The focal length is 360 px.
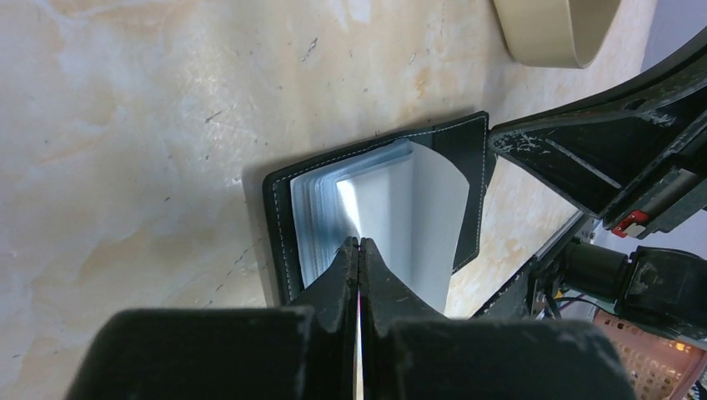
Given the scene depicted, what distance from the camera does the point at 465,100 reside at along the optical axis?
220 mm

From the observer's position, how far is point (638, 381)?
2.347 feet

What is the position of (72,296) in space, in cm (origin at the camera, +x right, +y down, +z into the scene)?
(-8.4, 2.8, 10.3)

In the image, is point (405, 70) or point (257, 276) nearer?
point (257, 276)

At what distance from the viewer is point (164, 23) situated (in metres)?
0.102

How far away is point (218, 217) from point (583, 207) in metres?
0.200

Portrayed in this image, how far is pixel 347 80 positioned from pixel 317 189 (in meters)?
0.048

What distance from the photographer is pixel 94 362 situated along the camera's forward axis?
30 mm

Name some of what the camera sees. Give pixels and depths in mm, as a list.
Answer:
- pale card (408, 217): 197 mm

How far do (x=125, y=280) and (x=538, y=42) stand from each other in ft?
0.775

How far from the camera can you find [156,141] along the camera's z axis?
10.8cm

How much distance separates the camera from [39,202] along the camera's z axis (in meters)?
0.093

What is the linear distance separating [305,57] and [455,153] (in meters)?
0.113

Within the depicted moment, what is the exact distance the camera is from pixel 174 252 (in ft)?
0.396

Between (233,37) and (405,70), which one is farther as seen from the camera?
(405,70)

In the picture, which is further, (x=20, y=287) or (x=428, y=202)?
(x=428, y=202)

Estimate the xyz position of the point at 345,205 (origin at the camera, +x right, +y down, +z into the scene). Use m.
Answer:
(-0.006, 0.002, 0.163)

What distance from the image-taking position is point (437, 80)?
19.6cm
